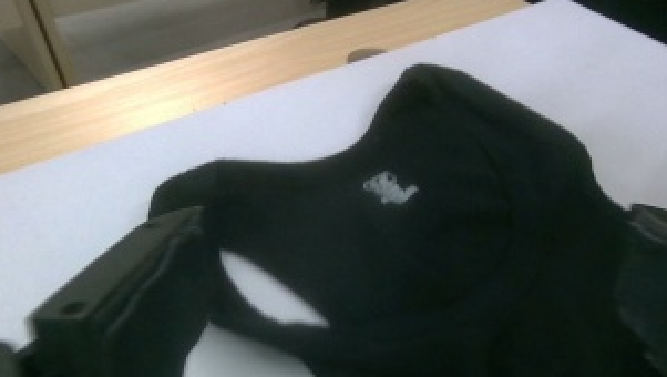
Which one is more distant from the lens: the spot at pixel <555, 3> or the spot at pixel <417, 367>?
The spot at pixel <555, 3>
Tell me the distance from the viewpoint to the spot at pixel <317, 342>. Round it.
7 in
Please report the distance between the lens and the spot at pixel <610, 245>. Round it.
10 in
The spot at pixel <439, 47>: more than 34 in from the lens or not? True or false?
False
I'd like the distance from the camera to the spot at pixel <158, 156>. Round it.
11 in
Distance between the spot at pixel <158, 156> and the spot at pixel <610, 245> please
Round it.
10 in
